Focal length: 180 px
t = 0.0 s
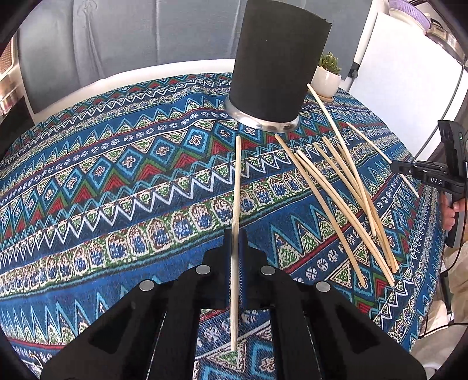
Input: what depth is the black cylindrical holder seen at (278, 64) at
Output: 157 millimeters.
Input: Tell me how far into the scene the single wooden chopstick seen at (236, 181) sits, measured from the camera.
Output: 159 millimeters.
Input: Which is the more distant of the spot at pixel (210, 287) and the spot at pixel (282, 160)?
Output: The spot at pixel (282, 160).
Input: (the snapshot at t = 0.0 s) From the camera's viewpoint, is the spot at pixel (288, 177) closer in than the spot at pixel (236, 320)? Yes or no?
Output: No.
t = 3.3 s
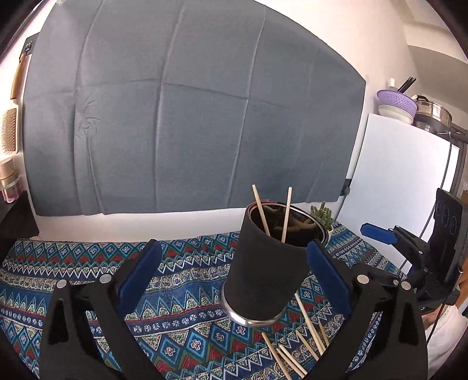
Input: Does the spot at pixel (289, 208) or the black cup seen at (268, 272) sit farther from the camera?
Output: The spot at pixel (289, 208).
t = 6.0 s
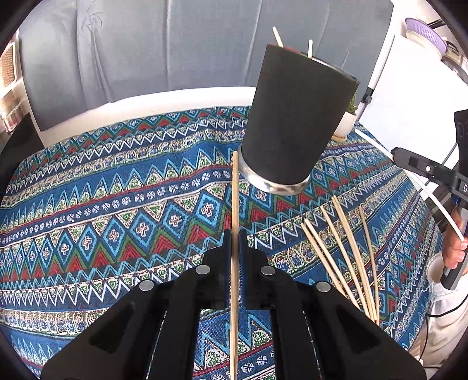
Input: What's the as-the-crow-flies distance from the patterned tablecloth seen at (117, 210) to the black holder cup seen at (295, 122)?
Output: 215 millimeters.
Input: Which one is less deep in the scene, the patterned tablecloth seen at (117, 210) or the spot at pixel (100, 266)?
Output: The spot at pixel (100, 266).
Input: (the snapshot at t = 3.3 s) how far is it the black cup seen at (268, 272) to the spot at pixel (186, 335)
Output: 152 millimeters.
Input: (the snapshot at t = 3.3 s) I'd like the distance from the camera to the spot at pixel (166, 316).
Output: 203 millimeters.
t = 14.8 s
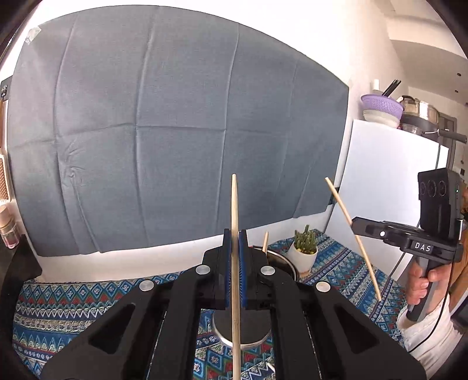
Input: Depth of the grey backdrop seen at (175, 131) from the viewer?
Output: 364 millimeters.
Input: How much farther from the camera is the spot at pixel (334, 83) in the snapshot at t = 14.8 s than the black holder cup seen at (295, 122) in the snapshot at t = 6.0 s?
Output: 392 millimeters.
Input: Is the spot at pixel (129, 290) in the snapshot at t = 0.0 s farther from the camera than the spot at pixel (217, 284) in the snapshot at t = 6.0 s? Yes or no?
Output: Yes.
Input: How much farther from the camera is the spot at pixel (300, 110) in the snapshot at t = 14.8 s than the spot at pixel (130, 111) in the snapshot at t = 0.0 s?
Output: 299 millimeters.
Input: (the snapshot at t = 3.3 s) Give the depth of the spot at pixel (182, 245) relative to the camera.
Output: 352 millimeters.
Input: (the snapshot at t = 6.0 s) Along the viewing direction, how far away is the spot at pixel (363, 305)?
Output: 142 millimeters.
